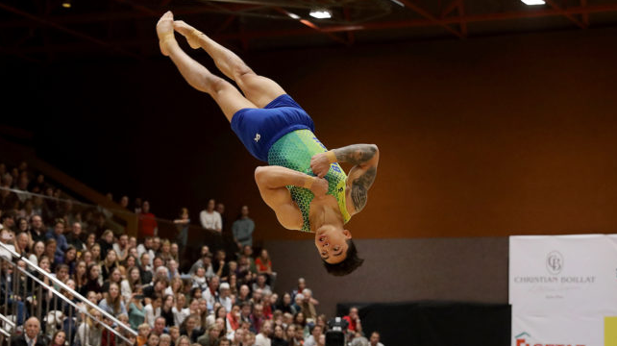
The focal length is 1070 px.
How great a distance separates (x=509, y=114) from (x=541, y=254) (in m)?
3.17

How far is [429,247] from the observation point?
2392 cm

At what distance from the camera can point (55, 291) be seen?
1431 cm

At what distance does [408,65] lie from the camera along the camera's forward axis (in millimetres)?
24481

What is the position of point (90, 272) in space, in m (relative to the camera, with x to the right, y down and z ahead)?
(-3.42, 1.56, 16.76)

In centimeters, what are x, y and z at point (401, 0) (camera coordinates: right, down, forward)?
(184, -342, 2147)

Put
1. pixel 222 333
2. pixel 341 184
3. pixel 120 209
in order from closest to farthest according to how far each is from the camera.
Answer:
pixel 341 184 < pixel 222 333 < pixel 120 209

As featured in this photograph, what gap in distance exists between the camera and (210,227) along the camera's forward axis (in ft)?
75.6

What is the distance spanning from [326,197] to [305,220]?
13.0 inches

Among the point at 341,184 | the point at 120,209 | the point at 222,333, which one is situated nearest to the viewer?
the point at 341,184

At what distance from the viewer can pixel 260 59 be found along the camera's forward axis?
1013 inches

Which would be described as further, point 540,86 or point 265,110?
point 540,86

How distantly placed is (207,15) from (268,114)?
650 inches

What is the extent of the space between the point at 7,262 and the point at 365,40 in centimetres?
1221

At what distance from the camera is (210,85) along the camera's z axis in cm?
847

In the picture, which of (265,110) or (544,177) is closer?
(265,110)

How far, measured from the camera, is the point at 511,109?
23562 mm

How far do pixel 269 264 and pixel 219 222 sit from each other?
4.74ft

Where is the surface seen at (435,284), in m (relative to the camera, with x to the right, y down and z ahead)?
(2.81, 2.47, 23.85)

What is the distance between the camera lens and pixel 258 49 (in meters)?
25.8

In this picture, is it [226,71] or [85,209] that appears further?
[85,209]

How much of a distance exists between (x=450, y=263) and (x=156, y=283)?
26.6 feet

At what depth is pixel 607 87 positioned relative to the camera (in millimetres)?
22740
